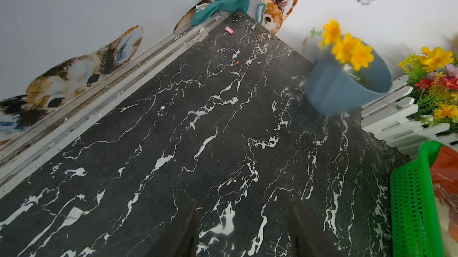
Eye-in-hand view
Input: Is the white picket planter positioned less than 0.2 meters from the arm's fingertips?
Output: No
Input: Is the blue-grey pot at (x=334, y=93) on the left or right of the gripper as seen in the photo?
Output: Right
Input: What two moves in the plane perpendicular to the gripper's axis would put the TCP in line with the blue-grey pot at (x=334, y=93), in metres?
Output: 0.172 meters right, then 0.054 meters down
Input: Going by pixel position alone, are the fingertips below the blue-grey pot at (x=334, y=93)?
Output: Yes
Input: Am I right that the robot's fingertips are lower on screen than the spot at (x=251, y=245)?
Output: No
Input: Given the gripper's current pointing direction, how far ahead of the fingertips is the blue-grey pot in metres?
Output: 0.266 meters
